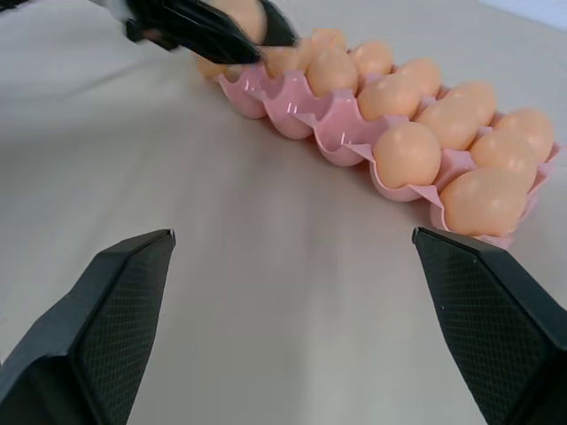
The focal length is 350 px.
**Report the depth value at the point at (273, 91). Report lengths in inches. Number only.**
10.9

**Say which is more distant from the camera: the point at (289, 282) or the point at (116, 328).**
point at (289, 282)

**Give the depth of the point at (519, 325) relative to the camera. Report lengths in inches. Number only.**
2.4

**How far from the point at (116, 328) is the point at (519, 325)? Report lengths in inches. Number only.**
2.9

